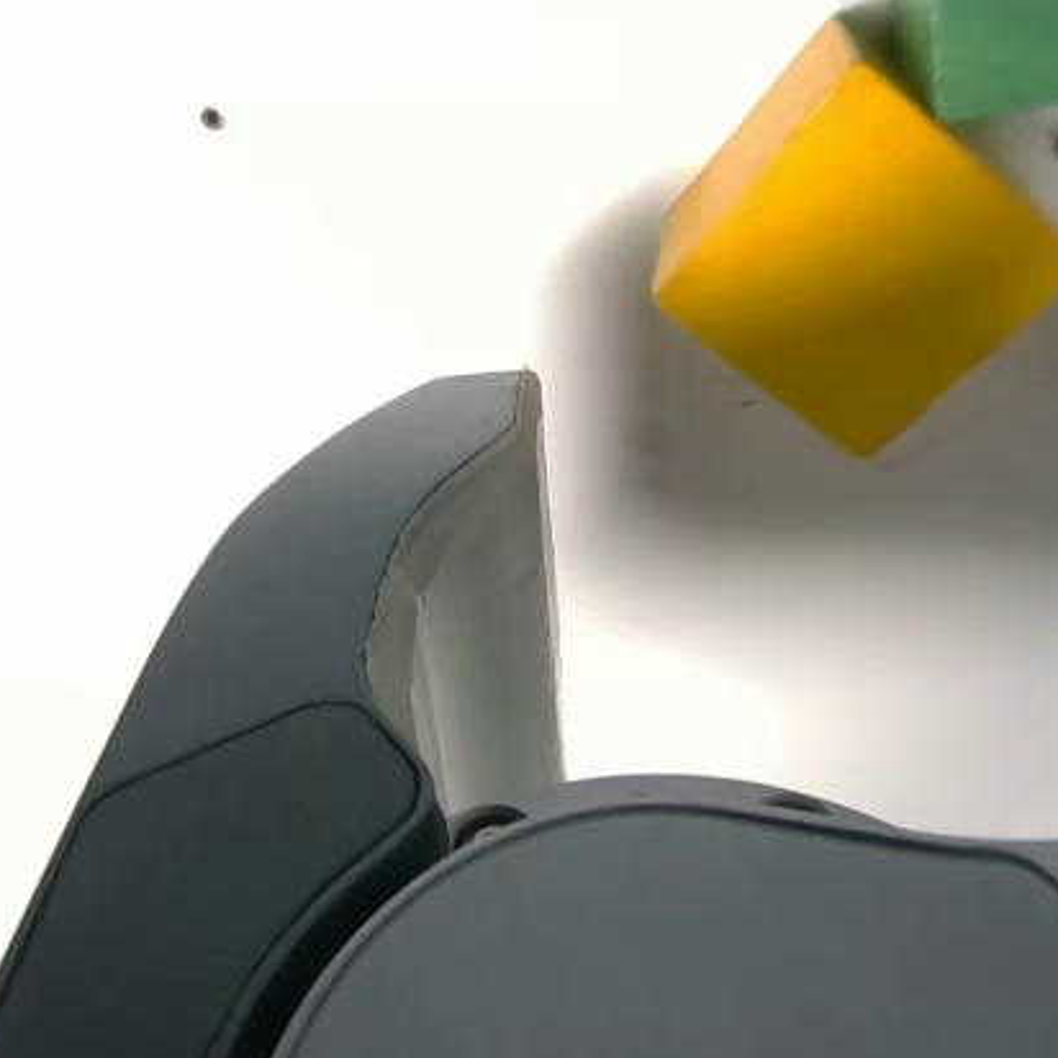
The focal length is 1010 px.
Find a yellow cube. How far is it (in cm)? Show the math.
Position in the image: (848, 255)
Edges: (740, 366), (957, 143)
Size in pixels = sqrt((957 - 740)**2 + (366 - 143)**2) = 311 px
Physical size ~ 3.9 cm
Distance from the camera = focal length * physical size / size in pixels = 1010 * 3.9 / 311 = 12.7 cm
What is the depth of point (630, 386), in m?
0.190
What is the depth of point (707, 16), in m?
0.155
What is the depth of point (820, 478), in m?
0.193
